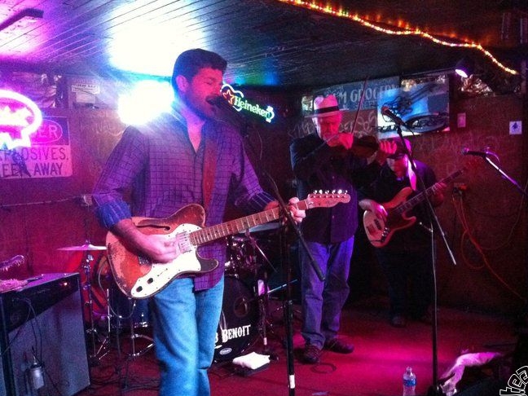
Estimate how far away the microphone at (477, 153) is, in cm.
416.2
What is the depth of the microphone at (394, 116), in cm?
336.7
